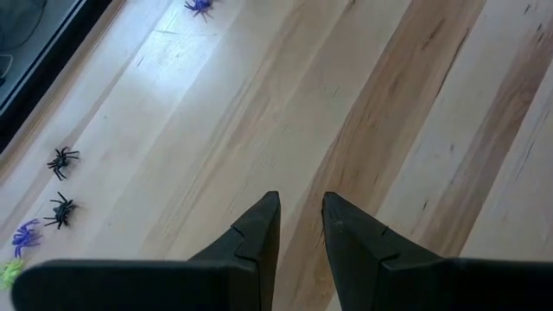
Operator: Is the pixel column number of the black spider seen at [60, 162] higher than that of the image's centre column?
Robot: No.
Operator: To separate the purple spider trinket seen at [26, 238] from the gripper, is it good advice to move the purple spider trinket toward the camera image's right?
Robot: No.
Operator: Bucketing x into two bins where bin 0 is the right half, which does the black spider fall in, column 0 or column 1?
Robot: Column 1.
